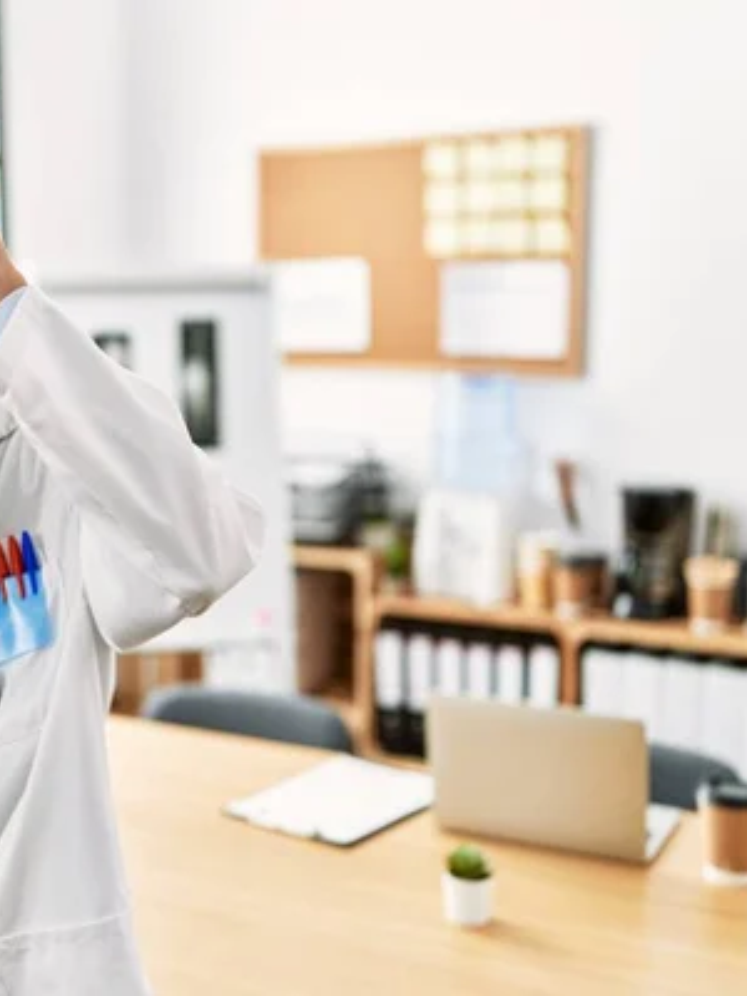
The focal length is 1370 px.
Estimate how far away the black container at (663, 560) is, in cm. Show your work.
Opposite edges: (658, 486), (658, 619)
Actual size across the line of sight: about 35.1 cm
Size in the image = 619 - 486 = 133 px
Depth = focal length * actual size / size in the image = 1370 * 35.1 / 133 = 361.6 cm
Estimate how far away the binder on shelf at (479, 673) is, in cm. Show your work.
Opposite edges: (479, 641), (479, 698)
Actual size across the line of sight: about 15.8 cm
Size in the image = 698 - 641 = 57 px
Depth = focal length * actual size / size in the image = 1370 * 15.8 / 57 = 379.8 cm
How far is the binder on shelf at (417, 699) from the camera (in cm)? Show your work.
Opposite edges: (419, 632), (419, 753)
Actual size across the line of sight: about 34.8 cm
Size in the image = 753 - 632 = 121 px
Depth = focal length * actual size / size in the image = 1370 * 34.8 / 121 = 394.0 cm
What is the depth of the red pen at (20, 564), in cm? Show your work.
Opposite edges: (13, 536), (24, 597)
Actual size across the line of sight: about 6.2 cm
Size in the image = sqrt((24 - 13)^2 + (597 - 536)^2) = 62 px
Depth = focal length * actual size / size in the image = 1370 * 6.2 / 62 = 137.0 cm
